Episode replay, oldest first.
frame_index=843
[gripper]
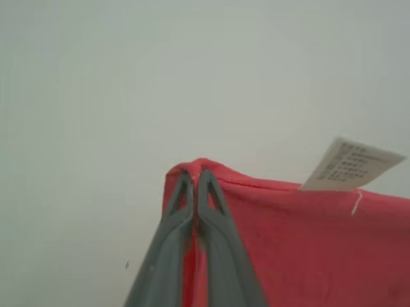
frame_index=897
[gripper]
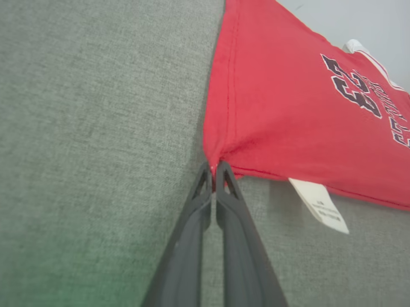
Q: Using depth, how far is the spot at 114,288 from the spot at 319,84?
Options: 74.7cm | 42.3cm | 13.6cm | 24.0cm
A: 24.0cm
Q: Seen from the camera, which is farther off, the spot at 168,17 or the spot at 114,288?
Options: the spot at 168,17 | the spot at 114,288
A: the spot at 168,17
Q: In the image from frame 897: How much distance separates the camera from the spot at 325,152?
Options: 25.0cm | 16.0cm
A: 16.0cm
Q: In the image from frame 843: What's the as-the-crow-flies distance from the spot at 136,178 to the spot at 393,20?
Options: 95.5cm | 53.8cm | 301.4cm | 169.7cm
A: 53.8cm
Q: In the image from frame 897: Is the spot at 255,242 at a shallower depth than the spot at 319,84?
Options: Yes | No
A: Yes
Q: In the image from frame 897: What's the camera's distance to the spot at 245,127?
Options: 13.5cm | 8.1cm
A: 13.5cm
